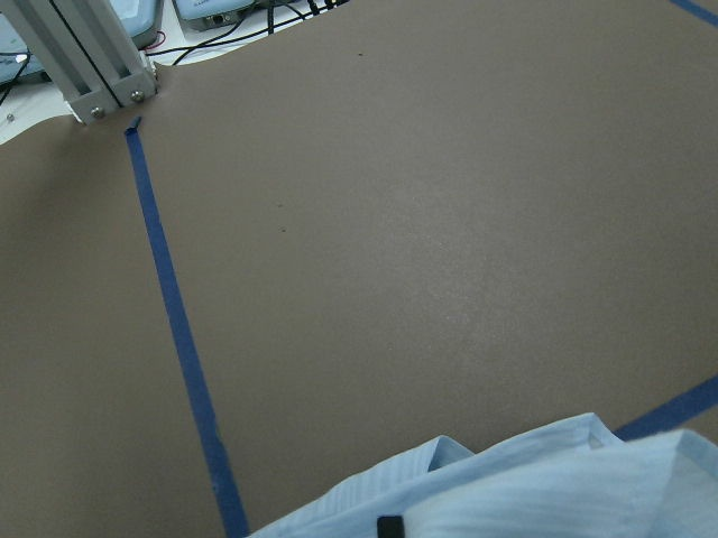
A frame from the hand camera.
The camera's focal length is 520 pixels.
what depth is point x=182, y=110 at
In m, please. 0.404 meters.
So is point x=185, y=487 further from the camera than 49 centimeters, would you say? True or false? False.
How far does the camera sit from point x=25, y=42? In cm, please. 35.1 centimeters.
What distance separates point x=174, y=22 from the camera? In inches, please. 27.6 inches.
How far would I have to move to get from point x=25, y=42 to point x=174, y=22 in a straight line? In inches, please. 15.5 inches.
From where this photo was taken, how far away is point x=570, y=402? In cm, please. 22.2 centimeters.
